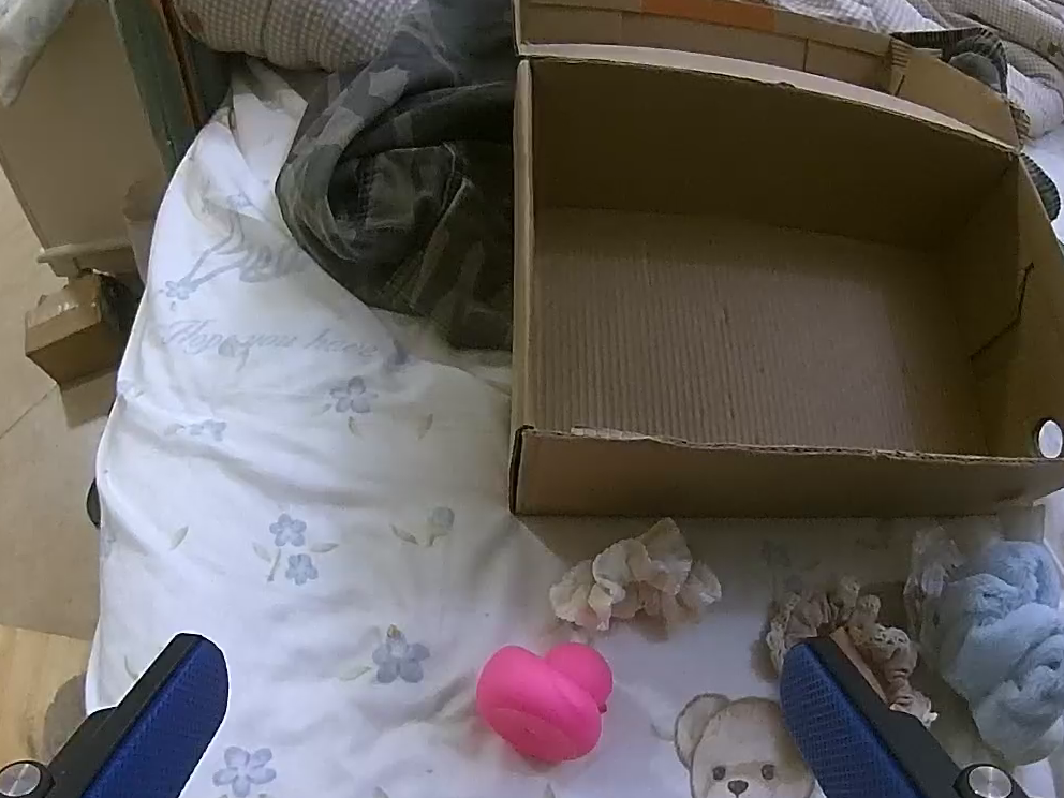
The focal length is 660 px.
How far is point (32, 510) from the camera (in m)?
0.797
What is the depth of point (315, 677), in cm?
23.9
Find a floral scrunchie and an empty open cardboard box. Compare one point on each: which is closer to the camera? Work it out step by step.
Floral scrunchie: pixel (635, 587), depth ≈ 24.8 cm
Empty open cardboard box: pixel (780, 456), depth ≈ 20.1 cm
Comparison: 20.1 < 24.8
Answer: empty open cardboard box
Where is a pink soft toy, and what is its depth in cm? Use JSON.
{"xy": [544, 699], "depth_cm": 20.7}
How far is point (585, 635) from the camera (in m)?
0.254
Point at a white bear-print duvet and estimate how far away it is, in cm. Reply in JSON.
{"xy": [319, 467], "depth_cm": 29.1}
